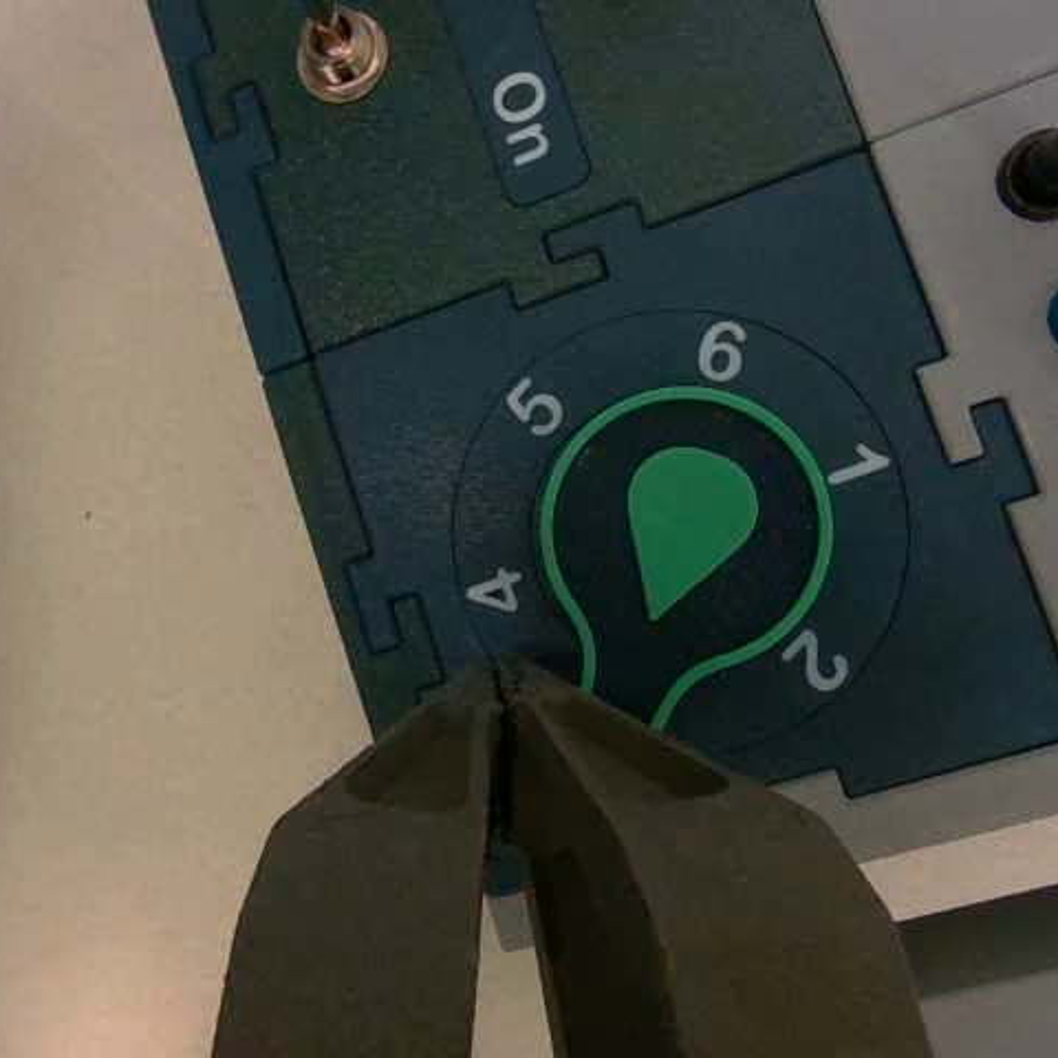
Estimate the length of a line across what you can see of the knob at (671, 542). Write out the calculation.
Real size ≈ 4.2 cm
Edge pixels: (568, 615), (807, 447)
Apparent size = √((807 − 568)² + (615 − 447)²) = 292 px
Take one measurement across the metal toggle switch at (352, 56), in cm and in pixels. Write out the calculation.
Real size ≈ 1.6 cm
Edge pixels: (298, 56), (389, 56)
Apparent size = 389 − 298 = 91 px
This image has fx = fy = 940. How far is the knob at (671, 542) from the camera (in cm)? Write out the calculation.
Depth = focal length × real size / apparent size = 940 × 4.2 / 292 = 13.5 cm
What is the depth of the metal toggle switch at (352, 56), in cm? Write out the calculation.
Depth = focal length × real size / apparent size = 940 × 1.6 / 91 = 16.5 cm
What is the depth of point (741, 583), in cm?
13.7
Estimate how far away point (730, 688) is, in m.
0.151
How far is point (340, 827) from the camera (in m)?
0.083
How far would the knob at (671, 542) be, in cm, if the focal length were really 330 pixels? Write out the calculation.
Depth = focal length × real size / apparent size = 330 × 4.2 / 292 = 4.7 cm
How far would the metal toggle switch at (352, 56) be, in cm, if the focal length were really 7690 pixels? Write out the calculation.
Depth = focal length × real size / apparent size = 7690 × 1.6 / 91 = 135.2 cm
